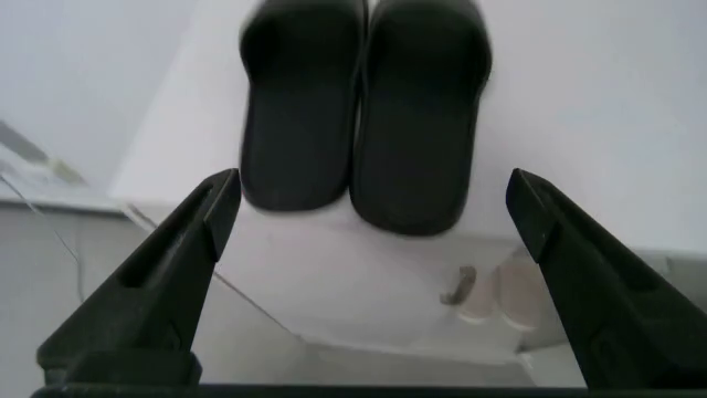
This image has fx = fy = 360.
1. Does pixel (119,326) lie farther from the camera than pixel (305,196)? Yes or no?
No
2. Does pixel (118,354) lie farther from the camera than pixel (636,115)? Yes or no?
No
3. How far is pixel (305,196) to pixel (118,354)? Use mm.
Roughly 173 mm in a straight line.
